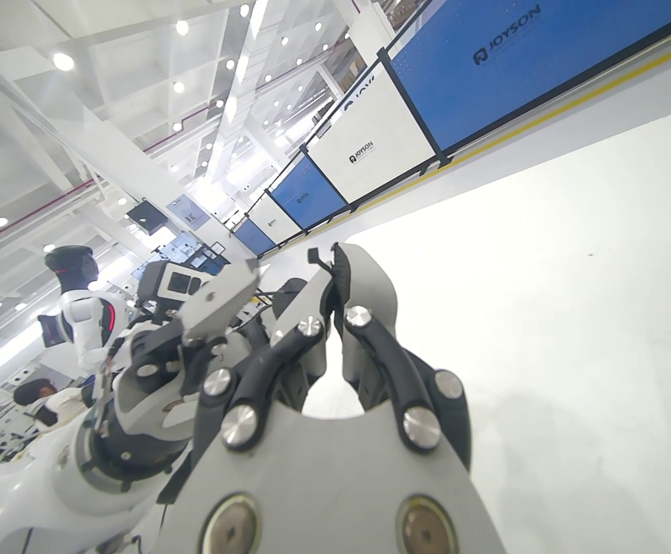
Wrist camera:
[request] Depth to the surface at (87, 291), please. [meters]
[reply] 1.27 m
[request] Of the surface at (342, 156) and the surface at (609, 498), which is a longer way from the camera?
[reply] the surface at (342, 156)
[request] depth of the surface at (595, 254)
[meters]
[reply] 0.23 m
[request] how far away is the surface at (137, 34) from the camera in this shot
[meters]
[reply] 4.13 m
